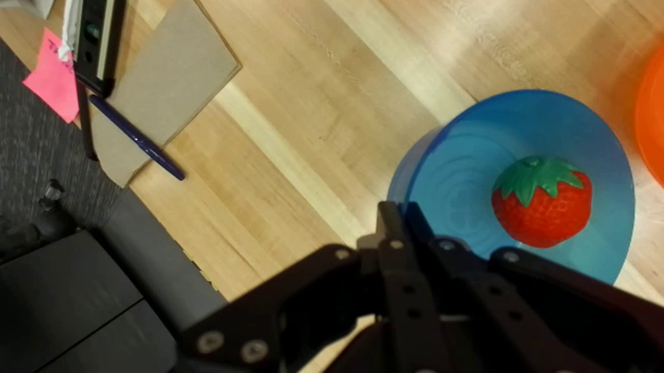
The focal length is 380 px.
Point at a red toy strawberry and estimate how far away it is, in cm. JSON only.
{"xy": [544, 217], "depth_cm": 18.2}
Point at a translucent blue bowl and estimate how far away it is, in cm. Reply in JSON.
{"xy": [539, 111], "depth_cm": 17.8}
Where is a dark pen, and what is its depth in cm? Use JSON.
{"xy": [137, 137], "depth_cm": 40.7}
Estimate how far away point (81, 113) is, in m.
0.430
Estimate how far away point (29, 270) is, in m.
1.436
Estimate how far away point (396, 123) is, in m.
0.292
